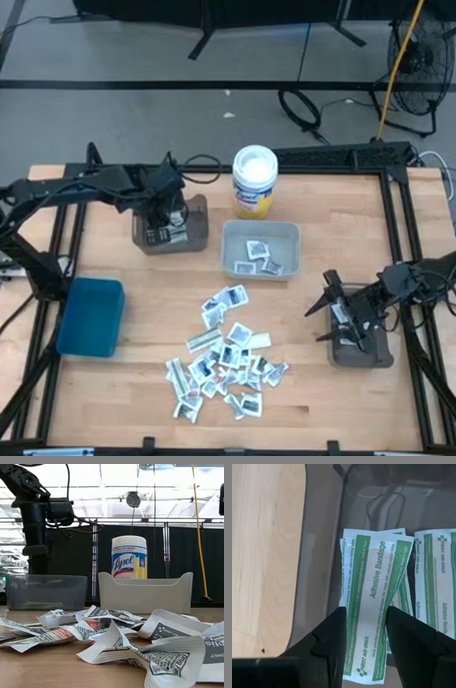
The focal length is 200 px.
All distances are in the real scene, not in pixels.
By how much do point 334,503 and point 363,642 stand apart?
116 mm

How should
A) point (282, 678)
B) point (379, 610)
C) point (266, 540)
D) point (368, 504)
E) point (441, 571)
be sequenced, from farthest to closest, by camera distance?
point (266, 540) > point (368, 504) > point (441, 571) > point (379, 610) > point (282, 678)

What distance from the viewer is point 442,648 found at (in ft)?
0.20

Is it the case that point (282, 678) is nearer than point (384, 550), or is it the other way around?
point (282, 678)

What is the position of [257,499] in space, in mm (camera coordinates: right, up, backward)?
(-80, 71, -187)

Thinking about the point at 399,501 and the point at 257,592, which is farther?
the point at 257,592

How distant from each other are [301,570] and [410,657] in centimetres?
13.1

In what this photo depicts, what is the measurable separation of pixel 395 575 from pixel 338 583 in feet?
0.27

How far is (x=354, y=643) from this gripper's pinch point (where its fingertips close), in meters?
0.02

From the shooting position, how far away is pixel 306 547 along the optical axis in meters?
0.18

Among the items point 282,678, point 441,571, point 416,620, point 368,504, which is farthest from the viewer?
point 368,504

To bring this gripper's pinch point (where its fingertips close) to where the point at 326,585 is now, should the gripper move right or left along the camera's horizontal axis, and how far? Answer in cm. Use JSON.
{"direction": "left", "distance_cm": 2.7}

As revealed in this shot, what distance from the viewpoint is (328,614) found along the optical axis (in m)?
0.18

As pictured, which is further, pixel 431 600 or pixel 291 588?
pixel 291 588

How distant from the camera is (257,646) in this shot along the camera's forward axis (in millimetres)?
210

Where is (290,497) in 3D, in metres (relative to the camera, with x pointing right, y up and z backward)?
(-0.047, 0.069, -0.179)

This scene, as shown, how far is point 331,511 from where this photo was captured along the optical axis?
171 millimetres

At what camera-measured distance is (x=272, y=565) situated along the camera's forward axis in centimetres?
19.2

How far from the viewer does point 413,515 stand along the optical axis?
0.513 feet

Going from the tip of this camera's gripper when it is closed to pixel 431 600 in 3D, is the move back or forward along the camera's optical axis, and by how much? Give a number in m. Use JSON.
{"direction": "forward", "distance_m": 0.037}

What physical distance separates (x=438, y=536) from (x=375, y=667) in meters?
0.10

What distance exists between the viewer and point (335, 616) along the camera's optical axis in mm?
92

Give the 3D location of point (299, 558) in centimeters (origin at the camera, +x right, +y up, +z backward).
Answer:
(-4.0, 1.6, -18.4)

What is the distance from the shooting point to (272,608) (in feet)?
0.65

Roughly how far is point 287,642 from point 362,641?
116mm

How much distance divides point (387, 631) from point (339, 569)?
0.270ft

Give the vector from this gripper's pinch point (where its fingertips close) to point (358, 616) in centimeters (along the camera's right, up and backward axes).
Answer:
(-0.4, -0.1, 0.2)
